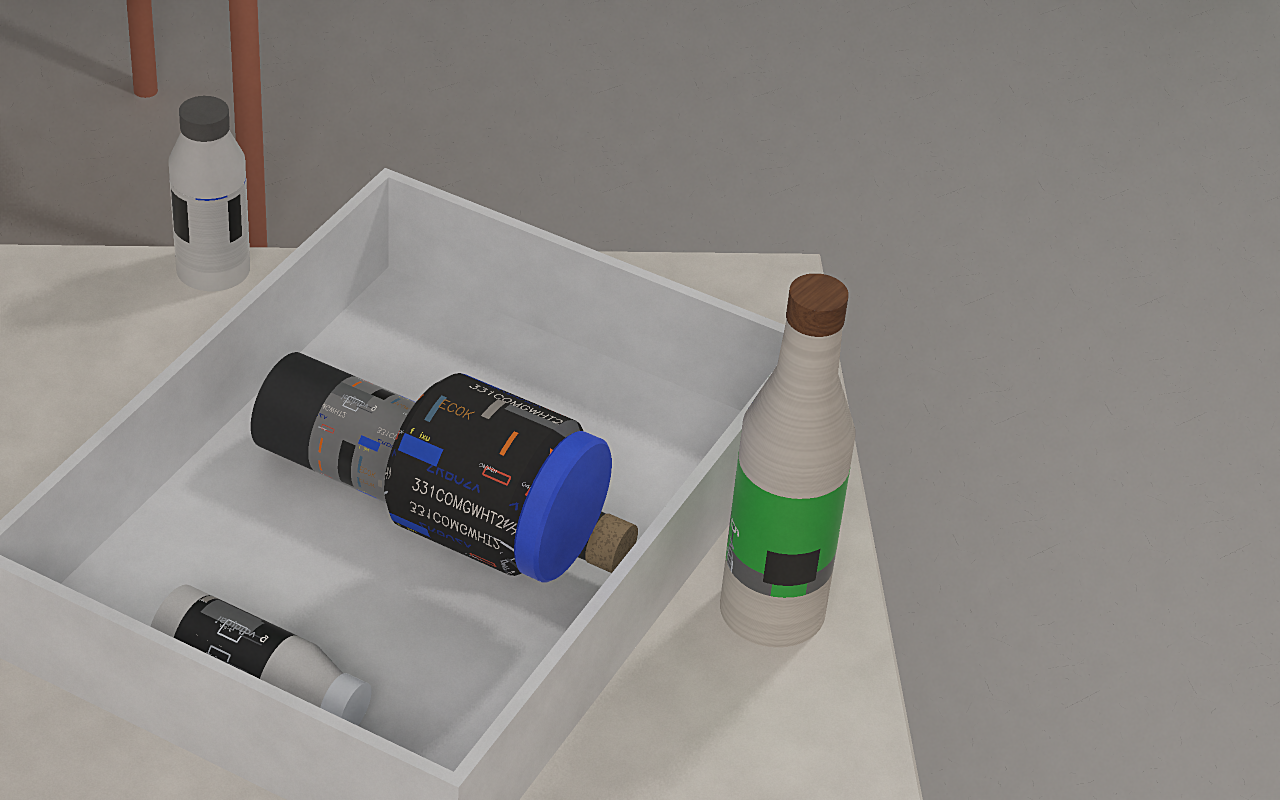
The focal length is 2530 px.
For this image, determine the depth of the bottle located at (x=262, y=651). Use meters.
roughly 1.32 m
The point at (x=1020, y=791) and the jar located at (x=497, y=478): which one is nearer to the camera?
the jar located at (x=497, y=478)
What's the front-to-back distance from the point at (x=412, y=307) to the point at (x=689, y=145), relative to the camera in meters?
roughly 1.37 m
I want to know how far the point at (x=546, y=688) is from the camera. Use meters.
roughly 1.28 m
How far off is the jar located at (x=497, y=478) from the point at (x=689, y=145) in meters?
roughly 1.69 m
